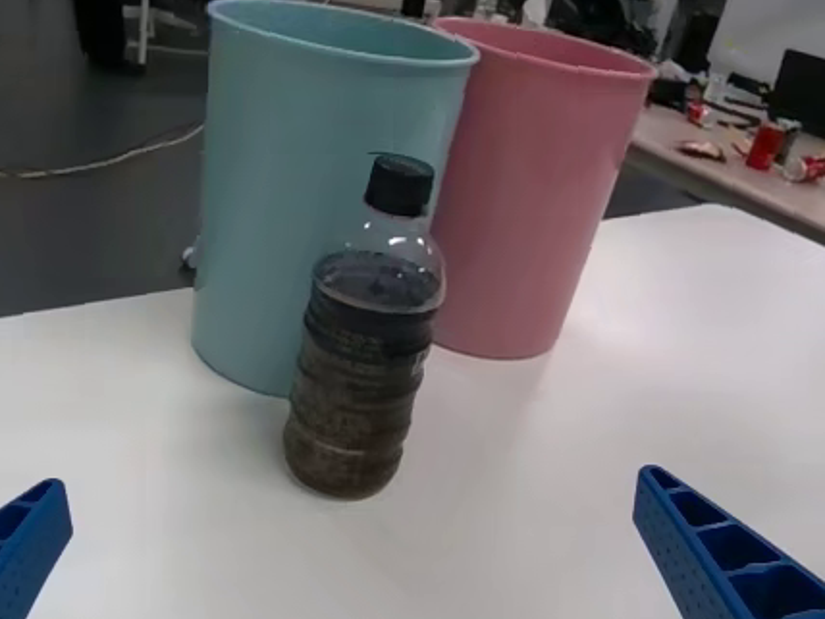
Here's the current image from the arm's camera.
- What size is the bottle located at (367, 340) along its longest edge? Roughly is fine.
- 186 mm
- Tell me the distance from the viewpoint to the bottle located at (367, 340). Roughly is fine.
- 368 mm
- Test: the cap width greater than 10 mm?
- yes
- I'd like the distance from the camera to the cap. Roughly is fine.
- 353 mm
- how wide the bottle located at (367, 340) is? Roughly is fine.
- 66 mm
